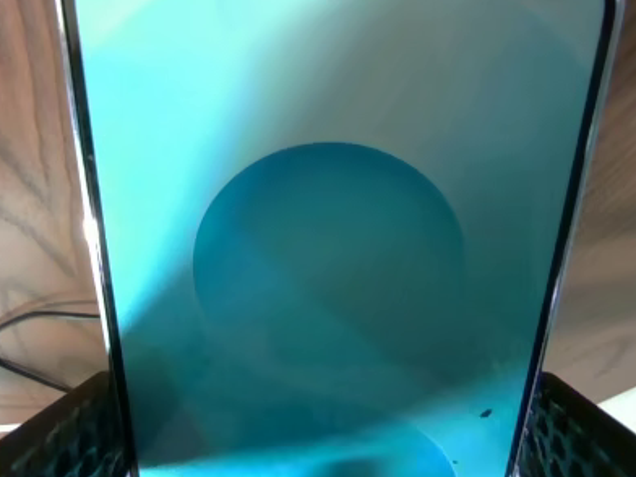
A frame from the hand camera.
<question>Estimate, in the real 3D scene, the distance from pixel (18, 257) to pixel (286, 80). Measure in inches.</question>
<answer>12.0 in</answer>
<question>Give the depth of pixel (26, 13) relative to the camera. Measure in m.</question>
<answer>0.178 m</answer>
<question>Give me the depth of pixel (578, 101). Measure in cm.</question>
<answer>6.9 cm</answer>
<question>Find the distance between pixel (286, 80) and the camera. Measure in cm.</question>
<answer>6.8 cm</answer>
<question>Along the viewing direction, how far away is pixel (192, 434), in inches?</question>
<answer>3.6 in</answer>
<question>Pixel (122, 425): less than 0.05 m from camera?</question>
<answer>No</answer>
